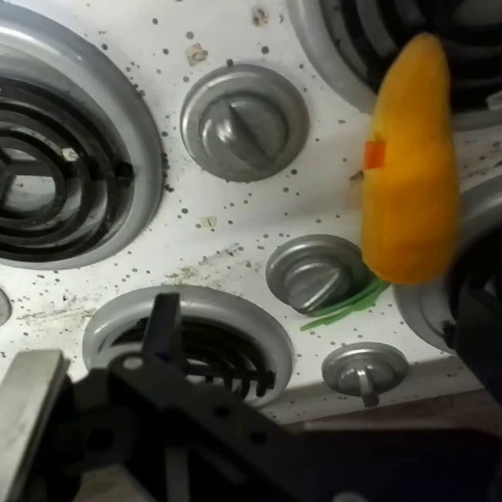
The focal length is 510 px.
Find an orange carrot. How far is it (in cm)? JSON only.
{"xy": [413, 167], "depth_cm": 18.2}
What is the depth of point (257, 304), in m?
0.29
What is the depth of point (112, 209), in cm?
23.2
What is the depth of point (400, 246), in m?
0.20
